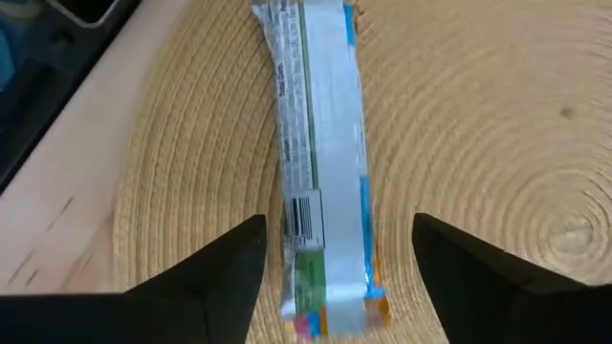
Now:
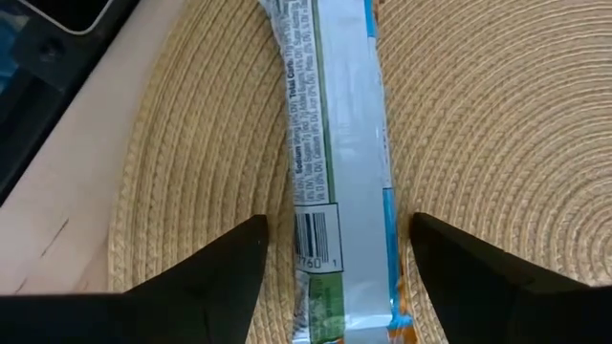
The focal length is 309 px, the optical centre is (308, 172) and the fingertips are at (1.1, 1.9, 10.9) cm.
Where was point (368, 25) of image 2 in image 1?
[349, 34]
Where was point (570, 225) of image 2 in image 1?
[523, 211]
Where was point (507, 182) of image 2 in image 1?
[470, 174]
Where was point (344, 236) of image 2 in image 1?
[326, 218]
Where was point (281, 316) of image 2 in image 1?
[271, 292]
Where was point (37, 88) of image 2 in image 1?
[46, 75]
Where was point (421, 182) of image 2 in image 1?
[395, 173]
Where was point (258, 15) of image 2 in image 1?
[252, 22]
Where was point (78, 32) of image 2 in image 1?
[88, 25]
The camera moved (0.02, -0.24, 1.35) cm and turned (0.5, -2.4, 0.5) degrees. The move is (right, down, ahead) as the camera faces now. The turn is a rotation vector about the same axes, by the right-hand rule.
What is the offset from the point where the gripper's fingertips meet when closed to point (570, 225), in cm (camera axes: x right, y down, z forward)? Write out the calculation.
Same point in image 1: (523, 211)
Lens distortion: small
Corrected for the turn = (523, 211) rotated by (-0.5, 2.4, -0.5) degrees = (543, 213)
Parallax in x = 543 − 570 = -27 px
Pixels from centre = 543 − 308 = 235 px
Depth = (focal length × move right − pixels from centre × move ahead) / parallax = (309 × 0.02 − 235 × 1.35) / (-27) = (6.18 − 317.25) / (-27) = -311.07 / (-27) = 11.5 cm
Right of the camera ≈ 9.9 cm
Down from the camera ≈ 2.0 cm
From the fingertips = (right, down, depth) − fingertips = (9.9, 2.0, 11.5) − (1.1, 1.9, 10.9) = (8.8, 0.1, 0.6) cm
Is that point where the fingertips would close? no
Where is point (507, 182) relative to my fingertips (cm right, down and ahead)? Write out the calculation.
Same point in image 1: (470, 174)
Lens distortion: small
Corrected for the turn = (470, 174) rotated by (-0.5, 2.4, -0.5) degrees = (487, 175)
Parallax in x = 487 − 507 = -20 px
Pixels from centre = 487 − 308 = 179 px
Depth = (focal length × move right − pixels from centre × move ahead) / parallax = (309 × 0.02 − 179 × 1.35) / (-20) = (6.18 − 241.65) / (-20) = -235.47 / (-20) = 11.8 cm
Right of the camera = (x − centre x) × depth / focal length = (507 − 308) × 11.8 / 309 = 7.6 cm
Down from the camera = (y − centre y) × depth / focal length = (182 − 172) × 11.8 / 309 = 0.4 cm
From the fingertips = (right, down, depth) − fingertips = (7.6, 0.4, 11.8) − (1.1, 1.9, 10.9) = (6.5, -1.5, 0.9) cm
Is that point where the fingertips would close? no
